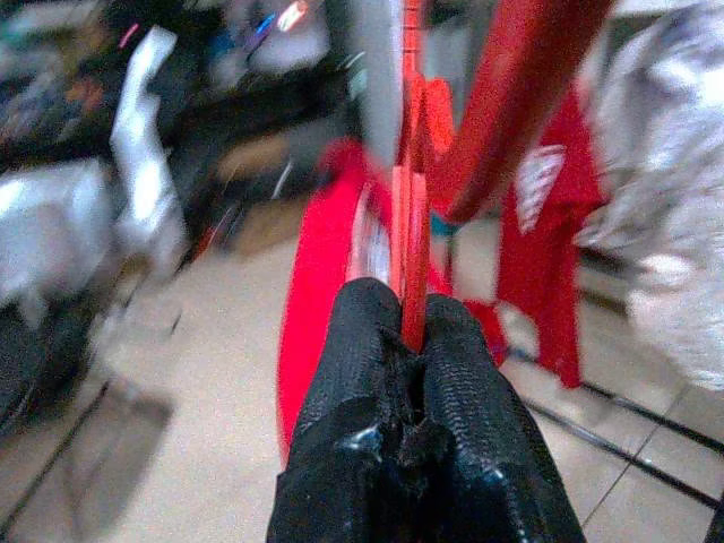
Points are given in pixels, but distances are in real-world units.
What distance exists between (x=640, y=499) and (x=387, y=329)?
100.2 centimetres

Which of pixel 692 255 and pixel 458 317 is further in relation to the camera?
pixel 692 255

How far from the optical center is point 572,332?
2.640 feet

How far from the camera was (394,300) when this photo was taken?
84 millimetres

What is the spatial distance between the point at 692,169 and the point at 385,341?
76.3 cm

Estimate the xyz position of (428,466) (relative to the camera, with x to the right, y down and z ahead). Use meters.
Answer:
(0.008, 0.025, 0.058)

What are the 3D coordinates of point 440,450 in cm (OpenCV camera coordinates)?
(1.0, 2.3, 5.8)

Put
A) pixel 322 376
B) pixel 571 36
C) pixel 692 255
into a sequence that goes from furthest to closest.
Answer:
pixel 692 255 > pixel 322 376 > pixel 571 36

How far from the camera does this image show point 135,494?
973 millimetres

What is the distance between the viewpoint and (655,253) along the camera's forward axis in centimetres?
71.0

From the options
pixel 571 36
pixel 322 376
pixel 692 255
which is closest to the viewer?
pixel 571 36

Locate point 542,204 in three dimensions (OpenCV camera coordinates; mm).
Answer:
(304, -106, 771)

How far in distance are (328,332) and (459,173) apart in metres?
0.03

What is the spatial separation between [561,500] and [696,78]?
2.476 ft

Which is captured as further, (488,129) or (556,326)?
(556,326)

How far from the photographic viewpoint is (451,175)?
0.06m

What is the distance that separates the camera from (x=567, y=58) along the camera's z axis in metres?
0.04

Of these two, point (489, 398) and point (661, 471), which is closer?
point (489, 398)

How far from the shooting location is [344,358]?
0.219 feet

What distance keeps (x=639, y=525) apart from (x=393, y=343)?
3.249 feet

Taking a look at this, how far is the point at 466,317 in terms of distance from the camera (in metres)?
0.08

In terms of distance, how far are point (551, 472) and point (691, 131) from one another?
29.53 inches

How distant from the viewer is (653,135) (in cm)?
64.6
